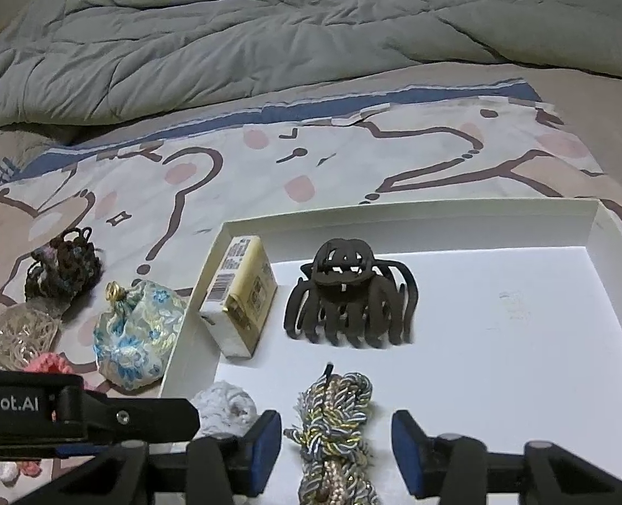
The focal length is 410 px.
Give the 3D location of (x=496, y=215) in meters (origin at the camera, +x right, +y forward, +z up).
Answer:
(0.145, 0.304, 0.033)

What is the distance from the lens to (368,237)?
331 mm

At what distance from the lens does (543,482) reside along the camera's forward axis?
6.1 cm

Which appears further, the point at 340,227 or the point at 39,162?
the point at 39,162

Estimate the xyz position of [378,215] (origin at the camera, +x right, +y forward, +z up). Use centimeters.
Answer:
(5.2, 32.0, 2.9)

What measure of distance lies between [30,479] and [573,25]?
3.337 ft

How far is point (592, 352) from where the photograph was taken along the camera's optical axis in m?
0.234

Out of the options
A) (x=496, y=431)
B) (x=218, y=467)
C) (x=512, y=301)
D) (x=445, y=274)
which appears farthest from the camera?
(x=445, y=274)

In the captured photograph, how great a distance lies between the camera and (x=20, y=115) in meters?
0.642

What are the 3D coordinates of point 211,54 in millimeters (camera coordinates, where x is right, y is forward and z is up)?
(-181, 671, 362)

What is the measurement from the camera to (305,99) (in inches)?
24.37

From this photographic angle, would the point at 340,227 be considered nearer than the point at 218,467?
No

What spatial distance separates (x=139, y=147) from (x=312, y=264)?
402mm

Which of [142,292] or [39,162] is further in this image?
[39,162]

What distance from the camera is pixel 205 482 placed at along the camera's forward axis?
2.66 inches

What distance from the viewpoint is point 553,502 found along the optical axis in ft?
0.174

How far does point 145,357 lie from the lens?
28.1 cm

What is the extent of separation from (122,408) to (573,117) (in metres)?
0.618

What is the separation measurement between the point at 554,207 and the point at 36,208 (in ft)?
2.209

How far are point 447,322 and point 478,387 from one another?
0.055 meters

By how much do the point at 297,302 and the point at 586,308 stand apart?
8.62 inches

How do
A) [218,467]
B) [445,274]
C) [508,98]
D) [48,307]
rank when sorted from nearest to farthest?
[218,467] → [445,274] → [48,307] → [508,98]

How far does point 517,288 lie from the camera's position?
0.942 feet
